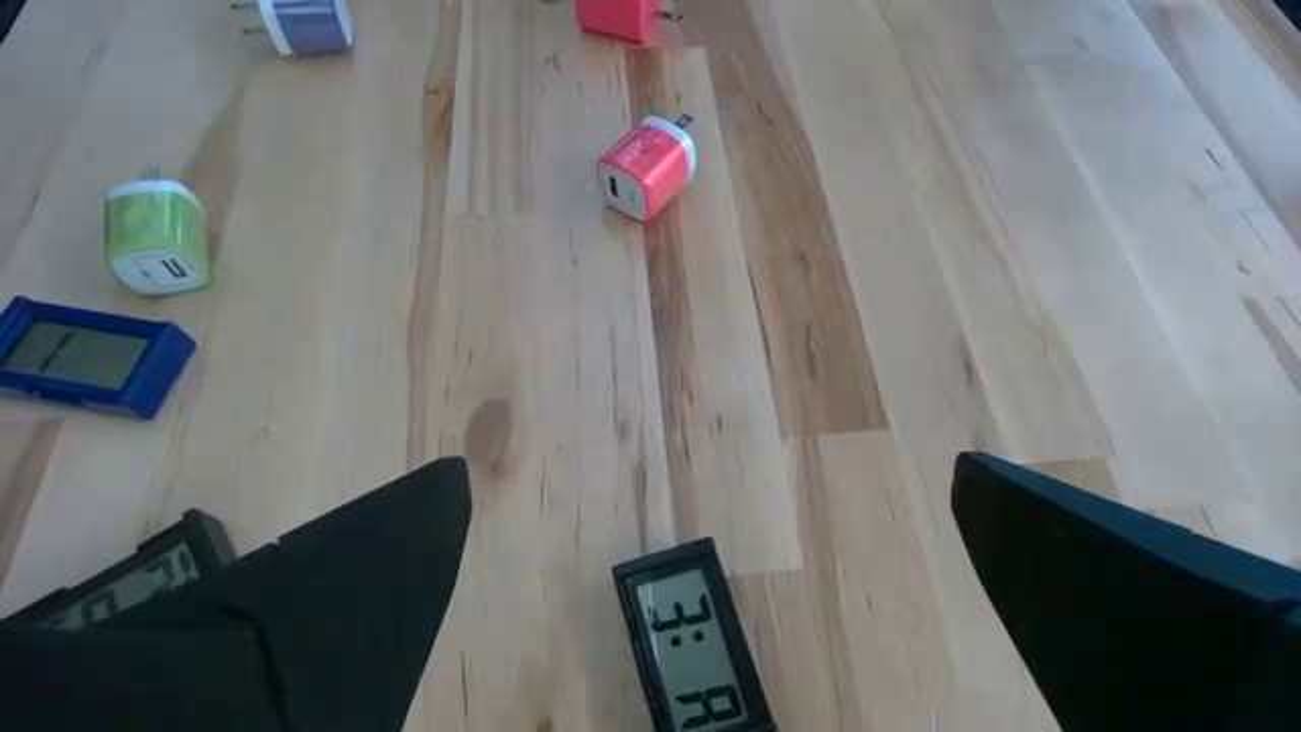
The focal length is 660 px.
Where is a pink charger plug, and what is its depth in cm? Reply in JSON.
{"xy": [645, 167], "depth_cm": 27.9}
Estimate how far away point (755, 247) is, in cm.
29.7
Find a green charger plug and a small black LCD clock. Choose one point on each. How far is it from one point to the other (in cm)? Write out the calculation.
Green charger plug: pixel (159, 234), depth ≈ 25.0 cm
Small black LCD clock: pixel (686, 649), depth ≈ 20.5 cm
Offset across the image ≈ 24.3 cm
Depth offset = 25.0 - 20.5 = 4.5 cm
Total distance = √(offset across the image² + depth offset²) = √(24.3² + 4.5²) = 24.7 cm
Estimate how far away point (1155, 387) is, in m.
0.272
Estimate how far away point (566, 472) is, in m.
0.243
